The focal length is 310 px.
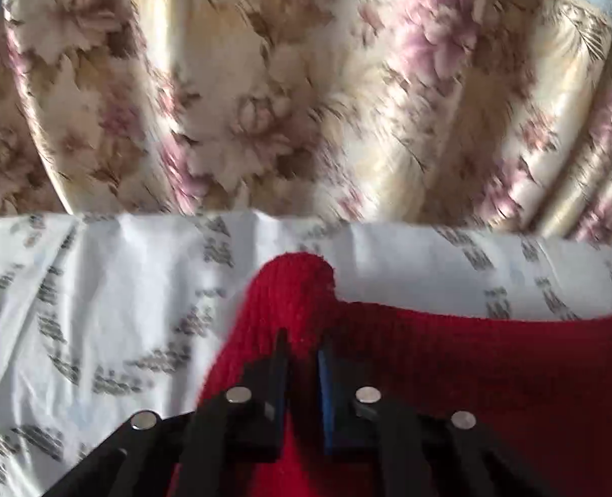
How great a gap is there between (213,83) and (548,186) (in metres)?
0.42

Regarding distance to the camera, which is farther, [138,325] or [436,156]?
[436,156]

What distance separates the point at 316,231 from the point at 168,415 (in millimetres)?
154

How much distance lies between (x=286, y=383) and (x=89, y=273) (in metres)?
0.18

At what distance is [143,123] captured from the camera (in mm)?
389

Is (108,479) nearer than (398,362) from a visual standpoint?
Yes

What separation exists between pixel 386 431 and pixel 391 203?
1.025ft

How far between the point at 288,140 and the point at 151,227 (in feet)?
0.76

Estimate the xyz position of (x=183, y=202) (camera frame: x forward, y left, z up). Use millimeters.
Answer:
(366, 155, 58)

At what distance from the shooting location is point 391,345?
14.1cm

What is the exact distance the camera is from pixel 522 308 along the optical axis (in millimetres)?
189

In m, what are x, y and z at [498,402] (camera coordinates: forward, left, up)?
(0.128, -0.105, -0.083)

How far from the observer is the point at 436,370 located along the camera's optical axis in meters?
0.14

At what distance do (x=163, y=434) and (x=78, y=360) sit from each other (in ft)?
0.44

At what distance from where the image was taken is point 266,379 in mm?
87

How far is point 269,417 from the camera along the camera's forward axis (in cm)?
7.3

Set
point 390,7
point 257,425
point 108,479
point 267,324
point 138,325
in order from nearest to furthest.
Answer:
1. point 108,479
2. point 257,425
3. point 267,324
4. point 138,325
5. point 390,7

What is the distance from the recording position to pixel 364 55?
267 millimetres

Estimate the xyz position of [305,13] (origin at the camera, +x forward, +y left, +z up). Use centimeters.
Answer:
(26.5, -0.1, 25.5)

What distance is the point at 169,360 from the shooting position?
0.506 feet

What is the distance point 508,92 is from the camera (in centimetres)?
31.5

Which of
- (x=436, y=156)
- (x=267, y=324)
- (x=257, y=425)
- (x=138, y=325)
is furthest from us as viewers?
(x=436, y=156)
